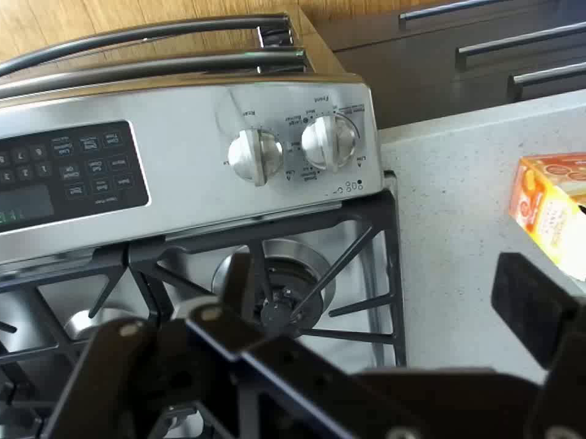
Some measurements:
farther of point (39, 111) and point (474, 271): point (474, 271)
distance point (92, 271) to point (278, 196): 8.0 in
point (221, 166) distance from viewpoint: 17.1 in
